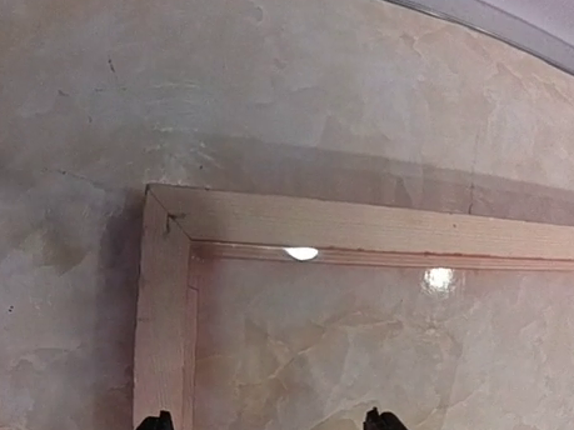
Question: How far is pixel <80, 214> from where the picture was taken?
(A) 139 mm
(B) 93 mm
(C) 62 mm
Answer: A

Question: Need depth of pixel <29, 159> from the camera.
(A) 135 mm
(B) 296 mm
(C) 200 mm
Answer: A

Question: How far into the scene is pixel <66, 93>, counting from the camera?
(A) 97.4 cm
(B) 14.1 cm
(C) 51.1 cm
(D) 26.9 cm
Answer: B

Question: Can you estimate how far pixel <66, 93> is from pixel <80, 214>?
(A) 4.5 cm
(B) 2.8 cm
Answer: A

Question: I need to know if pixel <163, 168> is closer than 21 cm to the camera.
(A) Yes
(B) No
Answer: A

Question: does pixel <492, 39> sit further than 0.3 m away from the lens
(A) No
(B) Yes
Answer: A

